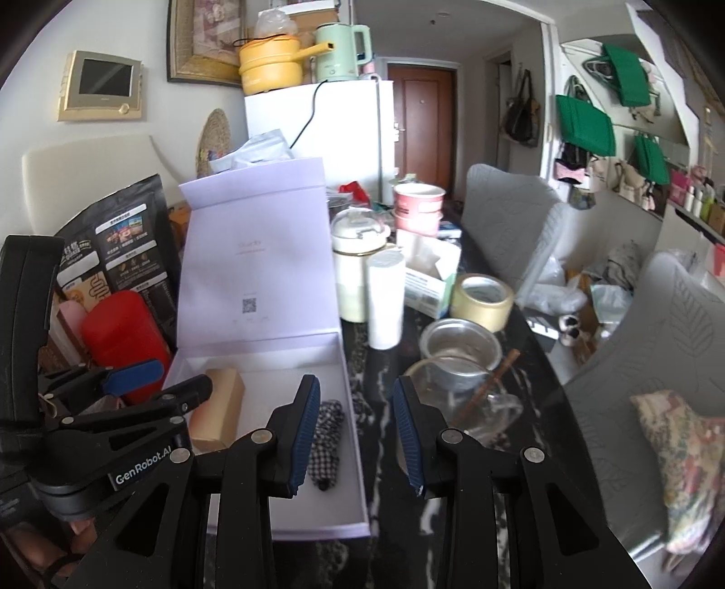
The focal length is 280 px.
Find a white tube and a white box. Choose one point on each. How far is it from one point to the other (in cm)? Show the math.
White tube: at (386, 267), depth ≈ 31.5 cm
White box: at (258, 240), depth ≈ 36.1 cm
Difference in the image plane ≈ 17.6 cm
Depth difference = 36.1 - 31.5 = 4.6 cm
Distance = √(difference in the image plane² + depth difference²) = √(17.6² + 4.6²) = 18.2 cm
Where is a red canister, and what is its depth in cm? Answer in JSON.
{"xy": [119, 332], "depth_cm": 22.2}
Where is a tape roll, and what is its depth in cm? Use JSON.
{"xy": [484, 293], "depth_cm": 43.5}
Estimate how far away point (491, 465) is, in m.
0.07
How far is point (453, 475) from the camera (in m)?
0.06
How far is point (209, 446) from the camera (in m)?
0.24
